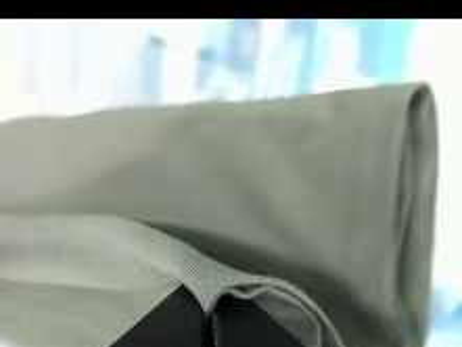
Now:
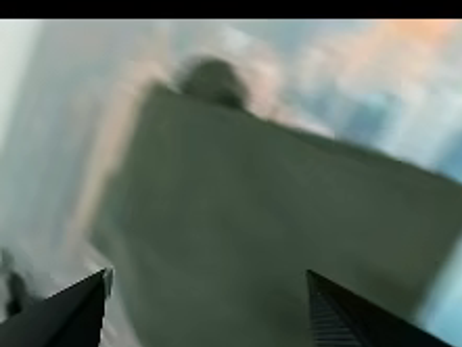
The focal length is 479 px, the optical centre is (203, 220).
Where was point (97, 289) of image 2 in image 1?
on the gripper
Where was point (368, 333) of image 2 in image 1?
on the gripper
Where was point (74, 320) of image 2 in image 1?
on the gripper
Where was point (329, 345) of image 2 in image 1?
on the gripper
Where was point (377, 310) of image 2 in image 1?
on the gripper
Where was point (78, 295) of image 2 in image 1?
on the gripper
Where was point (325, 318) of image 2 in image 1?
on the gripper
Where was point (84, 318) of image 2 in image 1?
on the gripper
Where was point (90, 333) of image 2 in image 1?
on the gripper
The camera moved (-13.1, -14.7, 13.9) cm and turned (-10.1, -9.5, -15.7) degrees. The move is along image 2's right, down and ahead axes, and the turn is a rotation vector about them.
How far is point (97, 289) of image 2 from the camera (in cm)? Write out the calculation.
In image 1: it moves with the camera, so can't triangulate
Depth: about 18.0 cm
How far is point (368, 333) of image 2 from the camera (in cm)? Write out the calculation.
In image 1: it moves with the camera, so can't triangulate
Depth: about 14.2 cm
